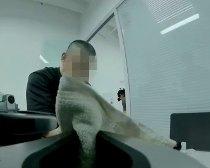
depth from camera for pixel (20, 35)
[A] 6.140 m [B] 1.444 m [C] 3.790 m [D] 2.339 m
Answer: B
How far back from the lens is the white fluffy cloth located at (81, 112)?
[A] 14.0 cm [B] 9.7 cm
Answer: B
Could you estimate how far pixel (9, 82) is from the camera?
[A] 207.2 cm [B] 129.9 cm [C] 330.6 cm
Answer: B
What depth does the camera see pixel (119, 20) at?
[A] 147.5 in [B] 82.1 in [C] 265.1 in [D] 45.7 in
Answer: D
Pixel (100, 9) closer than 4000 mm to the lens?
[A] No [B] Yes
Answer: B
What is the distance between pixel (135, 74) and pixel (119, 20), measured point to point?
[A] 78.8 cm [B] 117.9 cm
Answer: A
